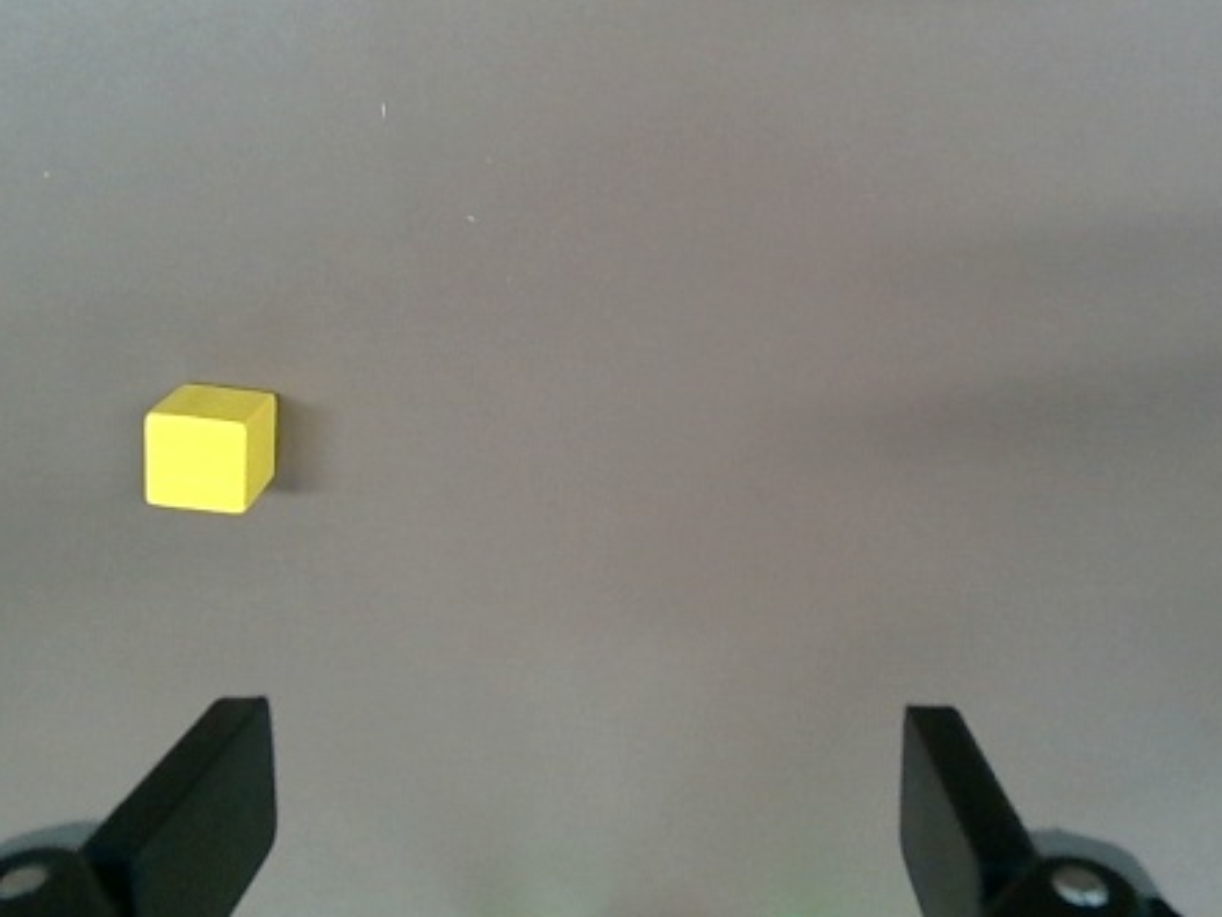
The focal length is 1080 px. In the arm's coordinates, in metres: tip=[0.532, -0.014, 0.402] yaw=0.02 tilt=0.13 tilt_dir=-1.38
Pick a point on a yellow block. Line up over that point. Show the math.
Yellow block: at (209, 452)
Where the gripper would land: (622, 268)
Gap right in the image ≈ -0.204 m
Gap up in the image ≈ -0.078 m
Image right, in the arm's axes = (cos(yaw), sin(yaw)) = (cos(0.02), sin(0.02)) = (1.000, 0.020)
Image up, in the arm's axes = (-sin(yaw), cos(yaw)) = (-0.020, 1.000)
Move = gap right * image right + gap up * image up = -0.204 * (1.000, 0.020) + (-0.078) * (-0.020, 1.000) = (-0.202, -0.082) m
Goal = tip + move = (0.532, -0.014) + (-0.202, -0.082) = (0.330, -0.096) m
Length of the move = sqrt((-0.202)^2 + (-0.082)^2) = 0.218 m
Lined up already (within 0.02 m)? 0.218 >= 0.02, so no
